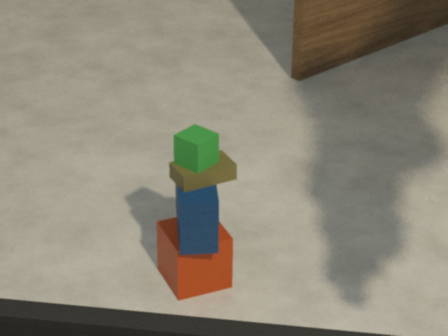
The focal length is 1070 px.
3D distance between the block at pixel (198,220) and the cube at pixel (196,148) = 57 millimeters.
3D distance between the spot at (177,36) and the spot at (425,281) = 589 millimeters.
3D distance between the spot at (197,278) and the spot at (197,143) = 121 millimeters.
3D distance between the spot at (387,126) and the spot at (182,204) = 401 millimeters.
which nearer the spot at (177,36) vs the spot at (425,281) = The spot at (425,281).
